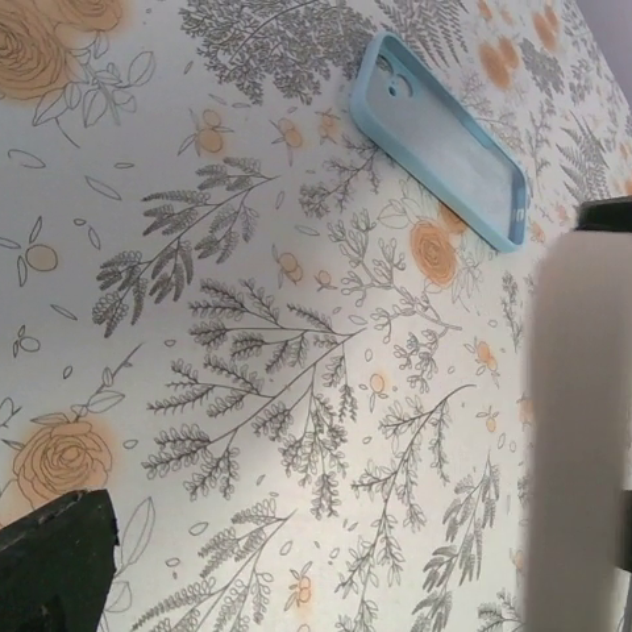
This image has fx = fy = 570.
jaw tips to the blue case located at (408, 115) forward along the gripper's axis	29cm
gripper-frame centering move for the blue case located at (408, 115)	2cm to the right, then 4cm up
